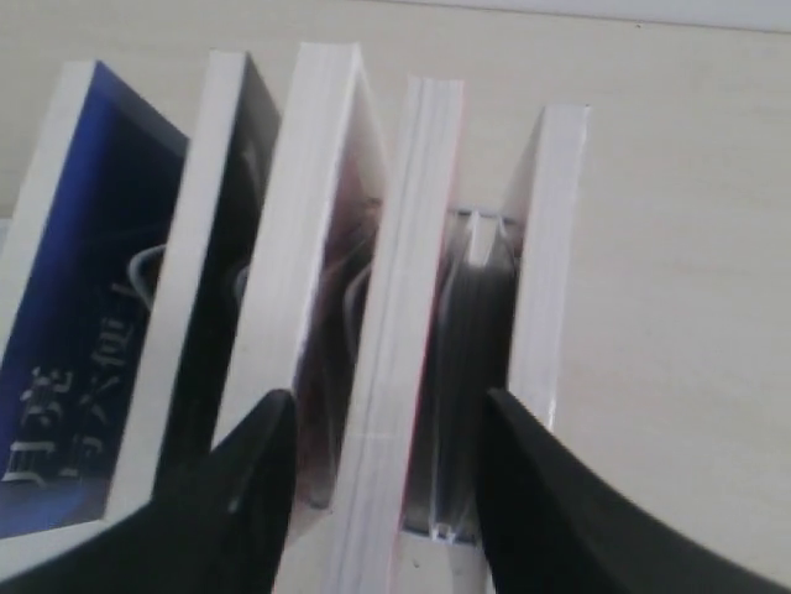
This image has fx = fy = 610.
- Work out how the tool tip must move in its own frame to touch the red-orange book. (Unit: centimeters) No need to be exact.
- right by 1 cm / up by 1 cm / forward by 4 cm
